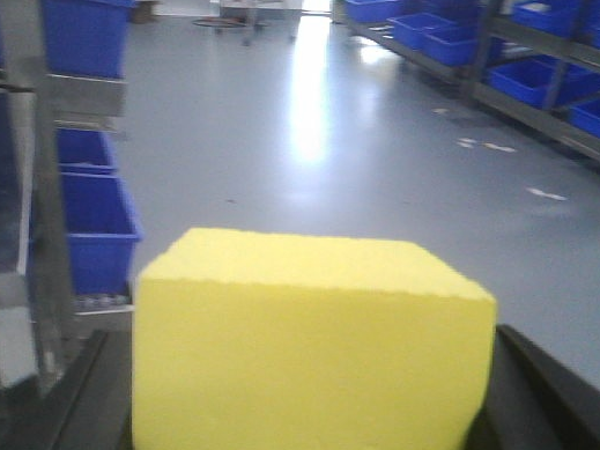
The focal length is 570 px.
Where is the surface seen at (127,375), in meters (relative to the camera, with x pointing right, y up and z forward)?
(-0.028, -0.024, 0.094)

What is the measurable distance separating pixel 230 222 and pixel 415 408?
7.029ft

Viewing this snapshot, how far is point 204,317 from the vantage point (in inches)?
3.14

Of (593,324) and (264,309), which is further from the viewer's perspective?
(593,324)

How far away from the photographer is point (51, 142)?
0.920 metres

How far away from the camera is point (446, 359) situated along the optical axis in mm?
83

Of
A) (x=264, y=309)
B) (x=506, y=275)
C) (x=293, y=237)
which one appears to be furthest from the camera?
(x=506, y=275)

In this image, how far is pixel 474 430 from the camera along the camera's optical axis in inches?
3.44

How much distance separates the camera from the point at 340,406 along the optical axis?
8.3 cm

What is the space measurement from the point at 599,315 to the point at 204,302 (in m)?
2.056

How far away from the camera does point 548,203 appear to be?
250.9 cm

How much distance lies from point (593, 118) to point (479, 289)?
10.825 ft

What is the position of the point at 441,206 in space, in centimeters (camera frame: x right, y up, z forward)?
(59.6, 7.9, 242.7)

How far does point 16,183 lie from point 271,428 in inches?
27.16

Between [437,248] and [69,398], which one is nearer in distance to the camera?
[69,398]

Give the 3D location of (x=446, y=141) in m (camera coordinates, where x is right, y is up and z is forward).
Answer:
(0.782, 0.445, 3.051)

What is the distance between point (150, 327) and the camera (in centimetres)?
8.1

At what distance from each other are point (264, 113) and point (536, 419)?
3.250 metres

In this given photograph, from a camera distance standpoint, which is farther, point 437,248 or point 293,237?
point 437,248

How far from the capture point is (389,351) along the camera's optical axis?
8.2 cm

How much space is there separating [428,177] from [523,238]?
0.572 meters

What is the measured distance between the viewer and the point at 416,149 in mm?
2934

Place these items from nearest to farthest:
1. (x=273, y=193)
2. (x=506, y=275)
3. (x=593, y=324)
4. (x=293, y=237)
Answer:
(x=293, y=237), (x=593, y=324), (x=506, y=275), (x=273, y=193)
